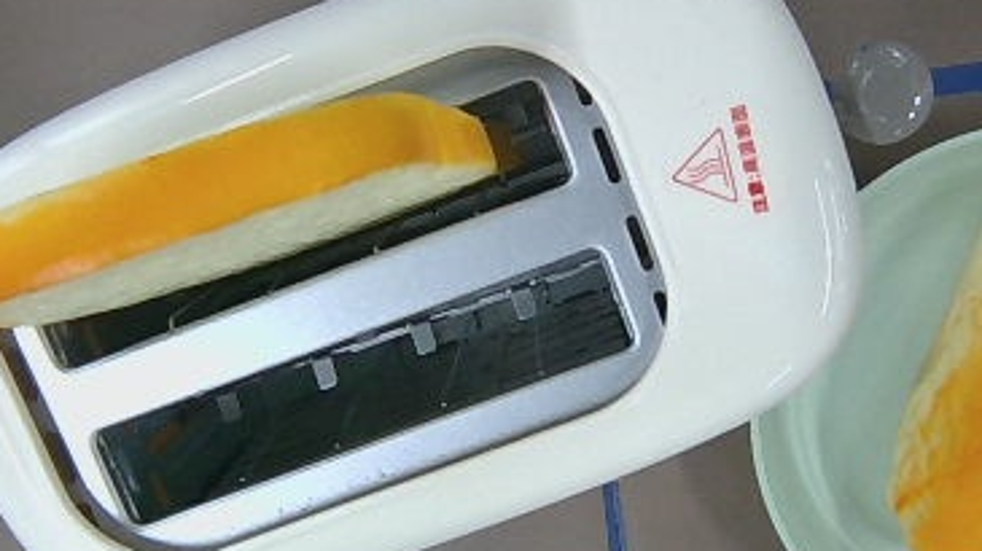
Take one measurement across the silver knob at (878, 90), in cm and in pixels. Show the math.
True size ~ 2.5 cm
Opposite edges: (847, 59), (919, 131)
Size in the image = sqrt((919 - 847)**2 + (131 - 59)**2) = 102 px
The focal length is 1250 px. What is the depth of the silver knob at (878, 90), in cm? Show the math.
Depth = focal length * true size / size in the image = 1250 * 2.5 / 102 = 30.6 cm
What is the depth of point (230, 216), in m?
0.21
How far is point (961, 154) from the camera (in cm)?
42.1
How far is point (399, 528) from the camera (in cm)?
30.0
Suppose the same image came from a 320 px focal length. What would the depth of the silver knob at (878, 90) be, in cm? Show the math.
Depth = focal length * true size / size in the image = 320 * 2.5 / 102 = 7.8 cm
